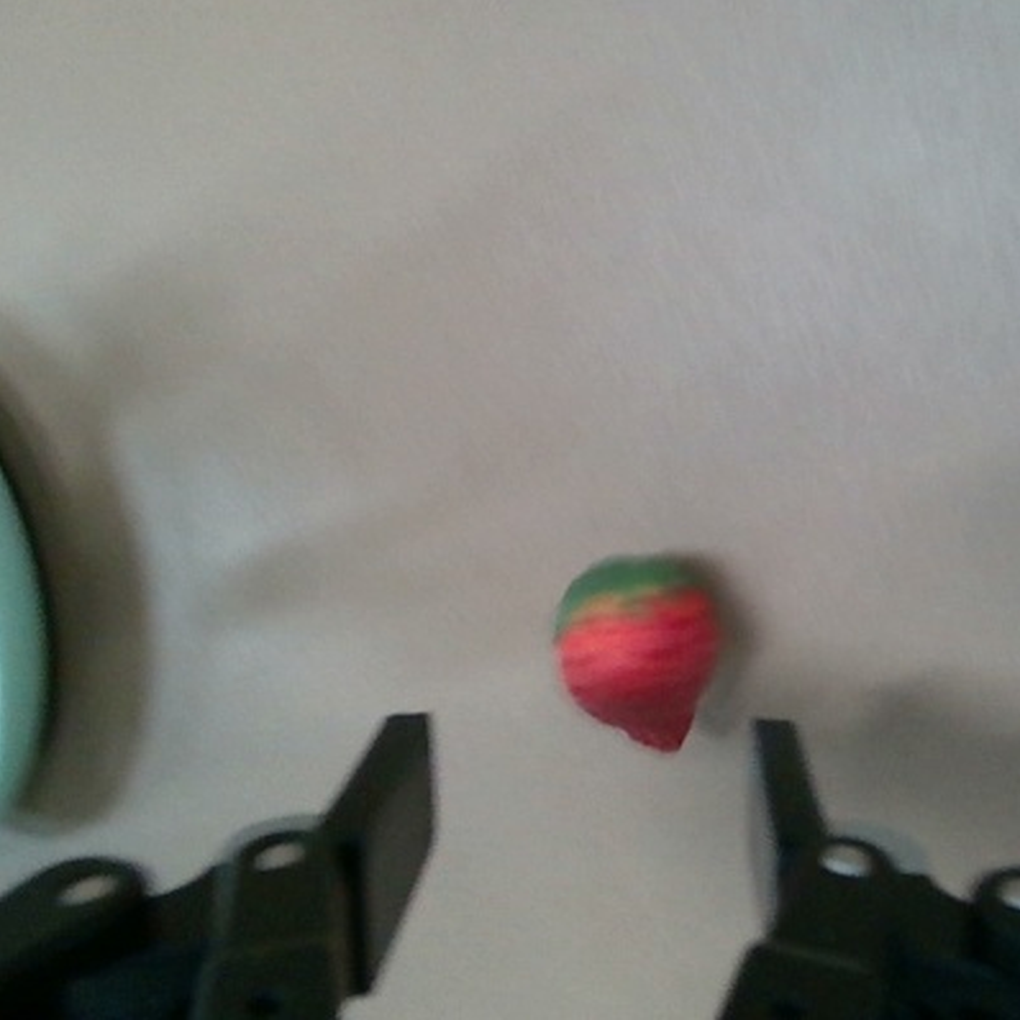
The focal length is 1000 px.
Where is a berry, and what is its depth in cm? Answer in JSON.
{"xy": [641, 652], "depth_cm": 18.7}
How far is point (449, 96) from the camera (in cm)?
22.5
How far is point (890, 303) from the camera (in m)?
0.18
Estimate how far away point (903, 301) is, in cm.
18.0
